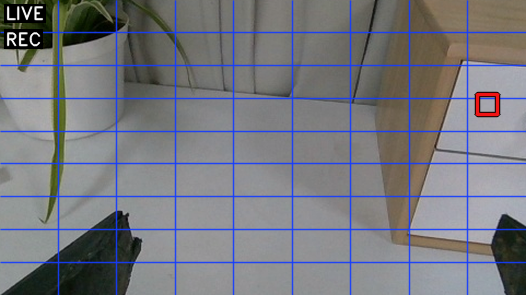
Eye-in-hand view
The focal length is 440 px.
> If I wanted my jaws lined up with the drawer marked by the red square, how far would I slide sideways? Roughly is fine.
16 centimetres right
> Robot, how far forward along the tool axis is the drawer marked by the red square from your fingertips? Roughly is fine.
Approximately 23 centimetres
